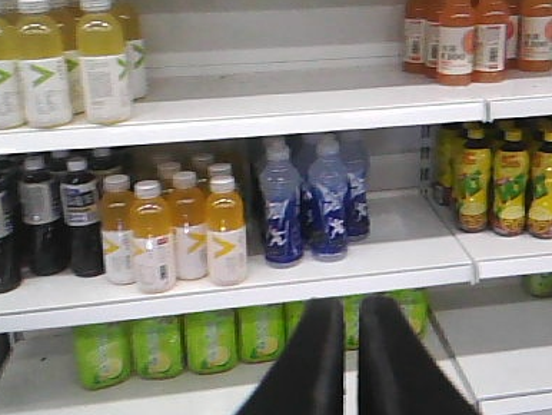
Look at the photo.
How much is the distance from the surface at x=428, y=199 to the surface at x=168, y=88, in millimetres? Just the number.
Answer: 594
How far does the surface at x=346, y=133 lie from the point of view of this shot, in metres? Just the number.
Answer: 1.363
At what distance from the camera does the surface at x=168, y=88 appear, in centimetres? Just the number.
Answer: 129.4
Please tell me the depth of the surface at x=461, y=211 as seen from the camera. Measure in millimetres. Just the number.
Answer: 1338
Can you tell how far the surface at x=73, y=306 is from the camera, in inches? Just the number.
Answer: 47.6
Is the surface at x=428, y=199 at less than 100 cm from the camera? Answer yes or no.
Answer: No.
